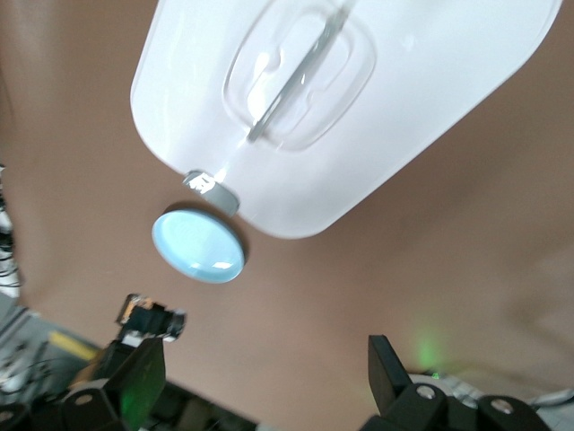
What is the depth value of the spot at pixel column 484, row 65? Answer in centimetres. 23.7 cm
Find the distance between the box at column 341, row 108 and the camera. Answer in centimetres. 28.3 cm
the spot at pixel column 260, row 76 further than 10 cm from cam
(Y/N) Y
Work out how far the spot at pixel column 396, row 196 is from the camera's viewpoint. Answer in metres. 0.498 m
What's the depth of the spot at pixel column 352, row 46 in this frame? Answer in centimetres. 25.2 cm
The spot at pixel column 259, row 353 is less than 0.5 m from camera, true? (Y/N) N
